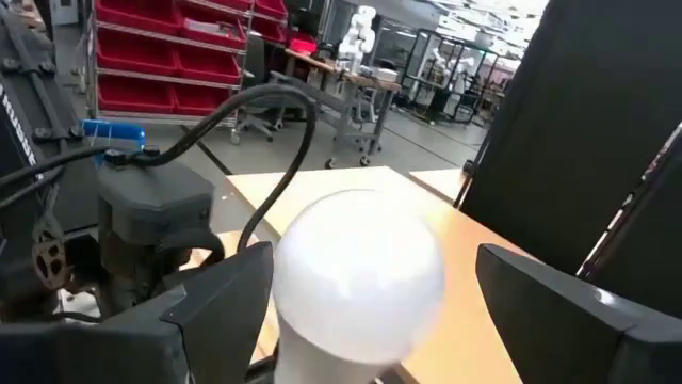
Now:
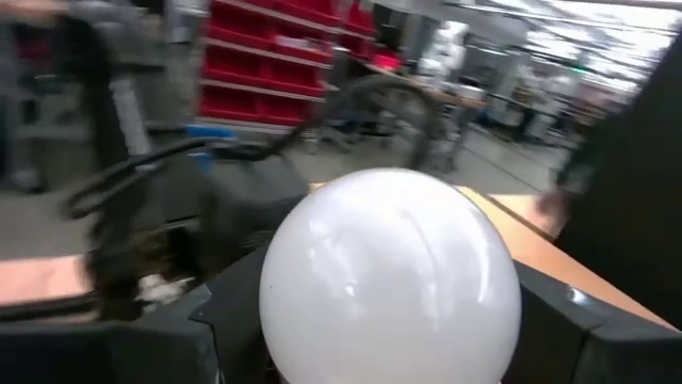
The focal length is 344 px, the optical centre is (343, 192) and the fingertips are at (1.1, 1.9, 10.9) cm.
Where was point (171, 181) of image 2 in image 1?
[66, 189]
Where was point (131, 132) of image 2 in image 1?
[24, 141]
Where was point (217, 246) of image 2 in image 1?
[125, 252]
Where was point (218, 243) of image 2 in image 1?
[126, 248]
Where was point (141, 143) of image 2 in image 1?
[30, 153]
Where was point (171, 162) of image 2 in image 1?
[66, 169]
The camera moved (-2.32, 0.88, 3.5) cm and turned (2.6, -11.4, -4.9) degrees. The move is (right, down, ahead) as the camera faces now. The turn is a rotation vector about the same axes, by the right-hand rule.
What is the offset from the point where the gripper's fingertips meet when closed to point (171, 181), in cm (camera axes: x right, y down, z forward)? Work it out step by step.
Same point in image 1: (66, 189)
Lens distortion: small, but the parallax is too slight for a reliable depth
Depth by eye ≈ 25.2 cm
Right of the camera = (x - centre x) * depth / focal length = (171 - 343) * 25.2 / 344 = -12.6 cm
Down from the camera = (y - centre y) * depth / focal length = (181 - 192) * 25.2 / 344 = -0.8 cm
Offset = (right, down, depth) - fingertips = (-12.6, -0.8, 25.2) - (1.1, 1.9, 10.9) = (-13.7, -2.7, 14.3) cm
Between the fingers? no
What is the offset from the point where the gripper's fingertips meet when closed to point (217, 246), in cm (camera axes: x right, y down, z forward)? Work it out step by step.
Same point in image 1: (125, 252)
Lens distortion: small, but the parallax is too slight for a reliable depth
Depth by eye ≈ 18.4 cm
Right of the camera = (x - centre x) * depth / focal length = (217 - 343) * 18.4 / 344 = -6.7 cm
Down from the camera = (y - centre y) * depth / focal length = (246 - 192) * 18.4 / 344 = 2.9 cm
Offset = (right, down, depth) - fingertips = (-6.7, 2.9, 18.4) - (1.1, 1.9, 10.9) = (-7.8, 1.0, 7.5) cm
Between the fingers? no
